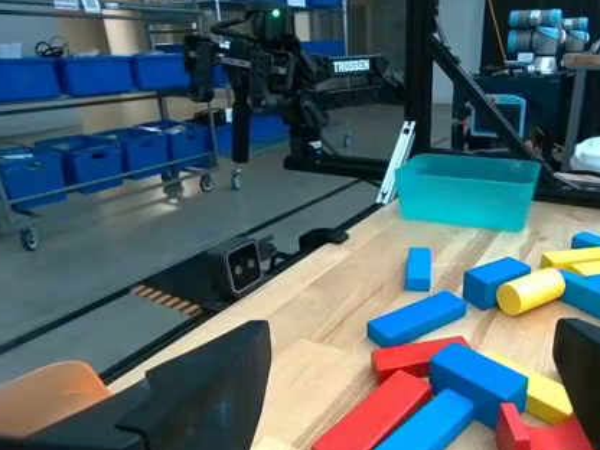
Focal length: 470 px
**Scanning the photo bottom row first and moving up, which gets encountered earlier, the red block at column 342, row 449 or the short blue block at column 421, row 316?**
the red block

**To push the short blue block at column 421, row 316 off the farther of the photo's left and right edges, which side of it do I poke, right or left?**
right

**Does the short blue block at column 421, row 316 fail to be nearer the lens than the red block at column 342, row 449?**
yes

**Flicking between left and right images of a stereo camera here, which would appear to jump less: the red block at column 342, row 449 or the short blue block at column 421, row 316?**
the short blue block

